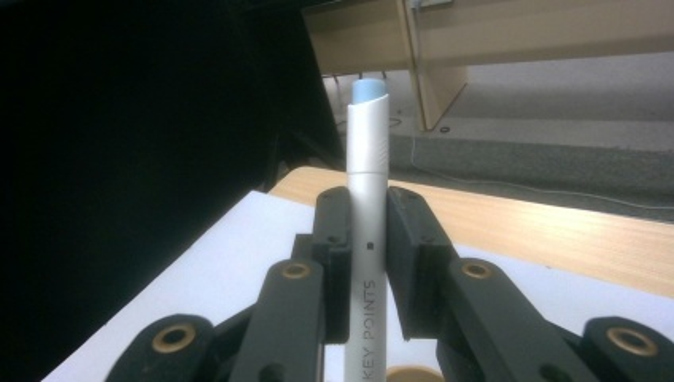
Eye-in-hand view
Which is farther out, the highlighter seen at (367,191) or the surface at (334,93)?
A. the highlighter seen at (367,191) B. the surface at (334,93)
B.
